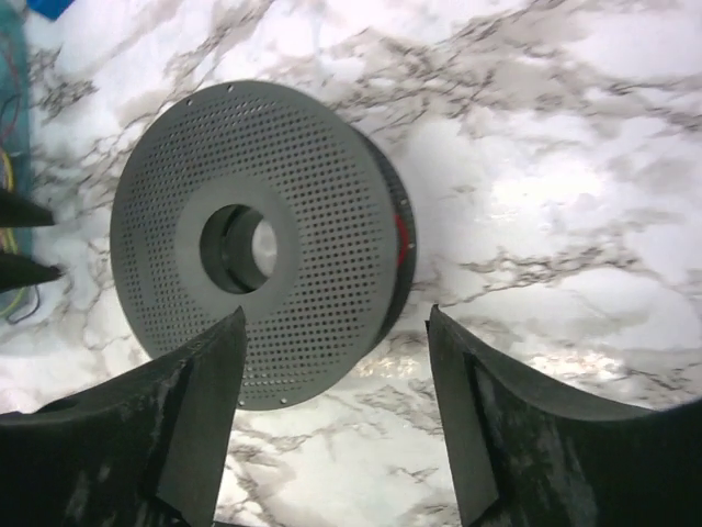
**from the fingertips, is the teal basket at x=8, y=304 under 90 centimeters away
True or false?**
true

